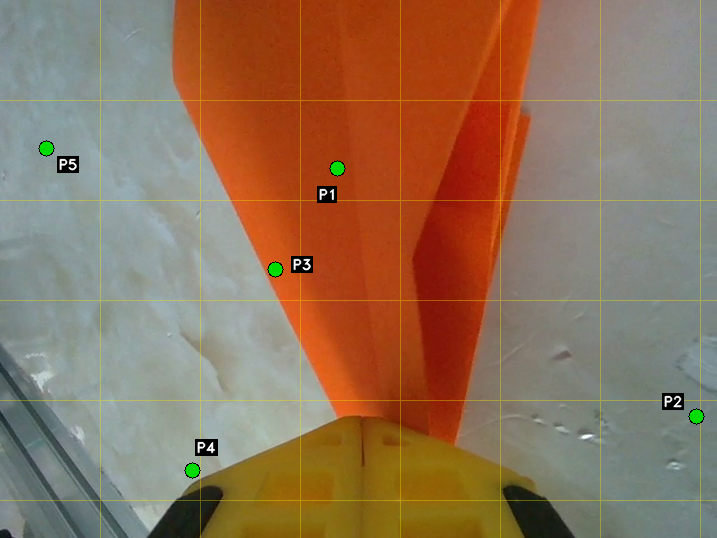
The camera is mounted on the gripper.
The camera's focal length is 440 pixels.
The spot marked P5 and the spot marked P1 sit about 15 cm from each other.
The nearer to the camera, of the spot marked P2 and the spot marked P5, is the spot marked P2.
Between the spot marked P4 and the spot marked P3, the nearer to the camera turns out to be the spot marked P3.
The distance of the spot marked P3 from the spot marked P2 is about 9 cm.
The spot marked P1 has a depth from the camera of 9 cm.
